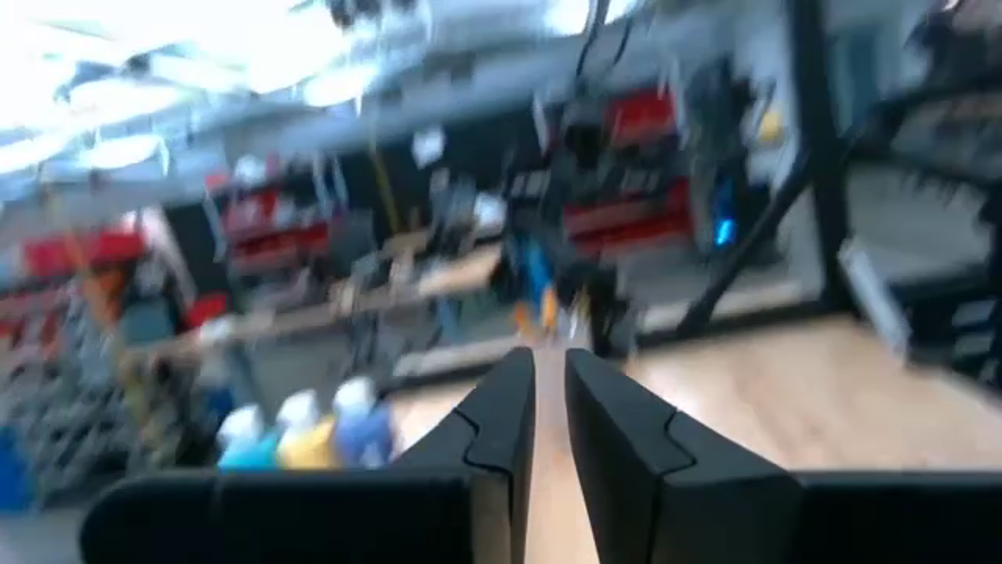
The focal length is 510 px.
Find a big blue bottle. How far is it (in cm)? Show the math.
Position in the image: (364, 431)
Edge pixels: (338, 424), (392, 421)
Apparent size = √((392 - 338)² + (424 - 421)²) = 54 px
Physical size ≈ 4.4 cm
Depth = focal length × physical size / apparent size = 510 × 4.4 / 54 = 41.6 cm
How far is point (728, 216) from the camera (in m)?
4.016
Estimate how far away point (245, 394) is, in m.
2.753
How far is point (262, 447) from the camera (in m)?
0.423
